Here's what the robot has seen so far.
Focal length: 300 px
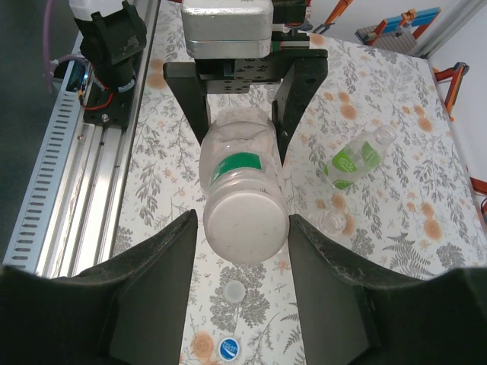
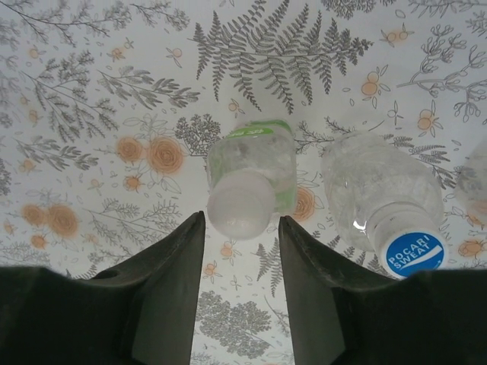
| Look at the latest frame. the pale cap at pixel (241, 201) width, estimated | 0.03 m |
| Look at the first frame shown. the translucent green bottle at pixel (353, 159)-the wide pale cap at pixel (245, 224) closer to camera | the wide pale cap |
